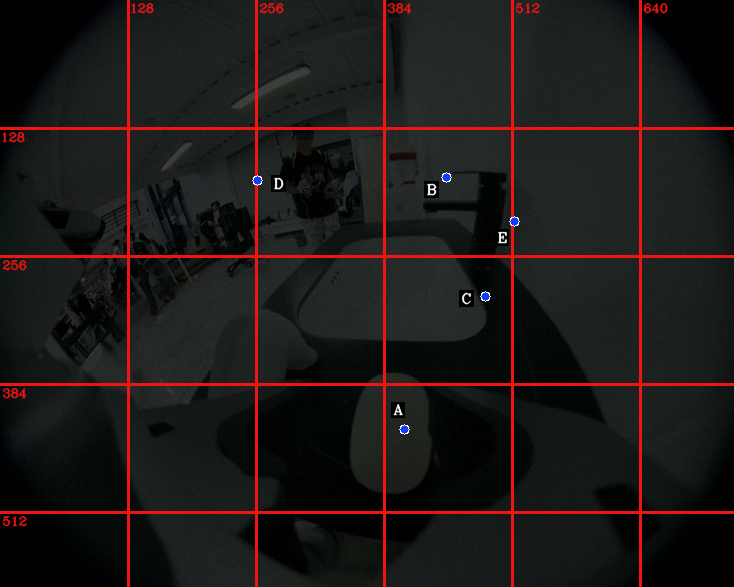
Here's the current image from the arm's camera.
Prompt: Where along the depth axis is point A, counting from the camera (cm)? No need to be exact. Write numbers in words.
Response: Ten centimetres.

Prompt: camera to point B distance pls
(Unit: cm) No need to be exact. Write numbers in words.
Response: Sixty-three centimetres.

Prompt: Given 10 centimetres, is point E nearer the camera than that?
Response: No.

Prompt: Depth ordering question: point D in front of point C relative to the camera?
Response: No.

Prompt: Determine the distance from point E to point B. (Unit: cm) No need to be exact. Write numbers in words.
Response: Fifty-four centimetres.

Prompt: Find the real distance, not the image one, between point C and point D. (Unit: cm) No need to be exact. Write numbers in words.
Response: Four hundred ninety-two centimetres.

